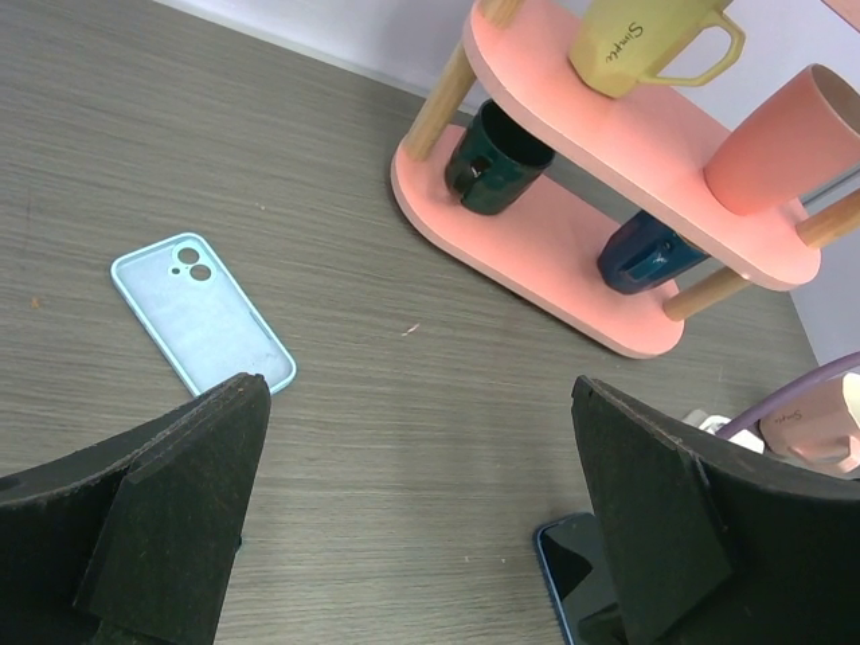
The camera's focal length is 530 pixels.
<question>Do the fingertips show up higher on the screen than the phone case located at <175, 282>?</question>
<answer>no</answer>
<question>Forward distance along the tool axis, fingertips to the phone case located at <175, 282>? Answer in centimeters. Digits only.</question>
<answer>20.8</answer>
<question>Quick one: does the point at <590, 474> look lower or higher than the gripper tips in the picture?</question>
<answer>lower</answer>
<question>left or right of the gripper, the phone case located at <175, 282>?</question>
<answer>left</answer>
